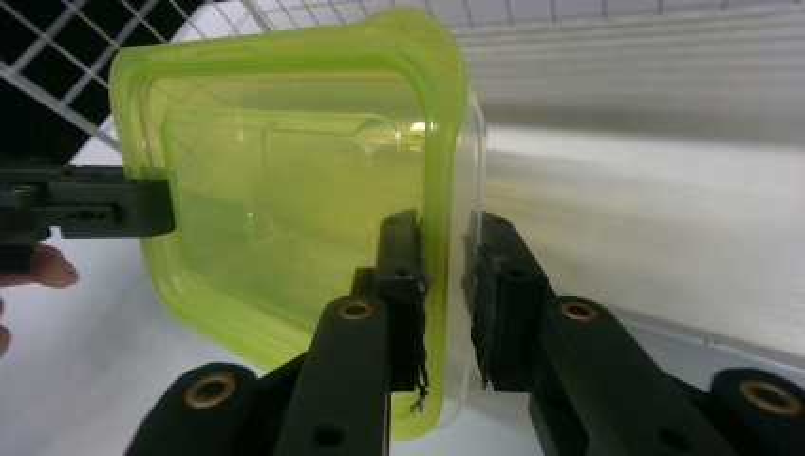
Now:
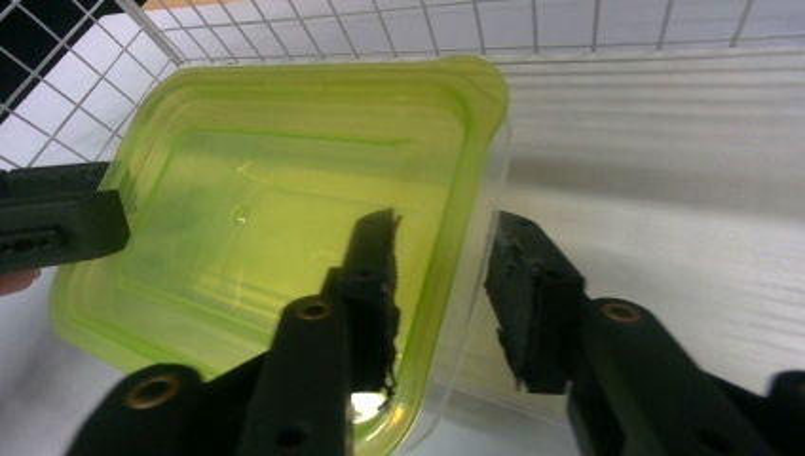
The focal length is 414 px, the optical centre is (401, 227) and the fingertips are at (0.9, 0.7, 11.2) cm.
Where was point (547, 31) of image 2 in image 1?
[563, 3]
